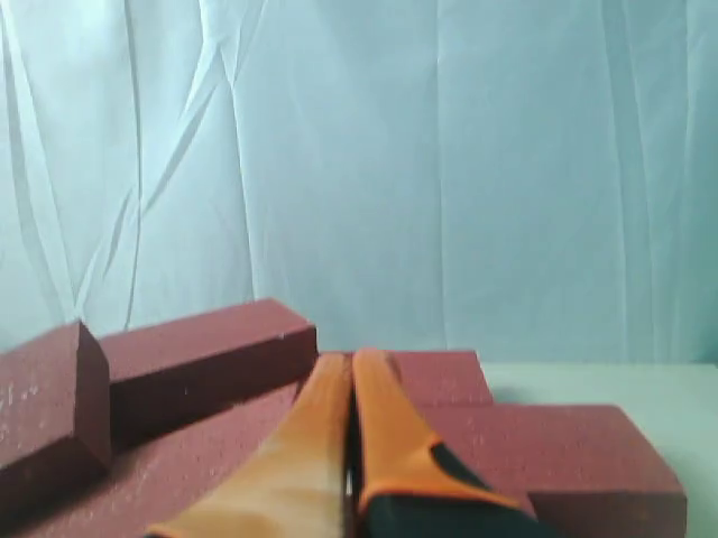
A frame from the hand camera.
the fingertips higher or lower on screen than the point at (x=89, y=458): Higher.
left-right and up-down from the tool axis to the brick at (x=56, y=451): Left: 7.4in, down: 6.9in.
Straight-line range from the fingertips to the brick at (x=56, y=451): 12.5in.
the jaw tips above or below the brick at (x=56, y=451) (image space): Above.
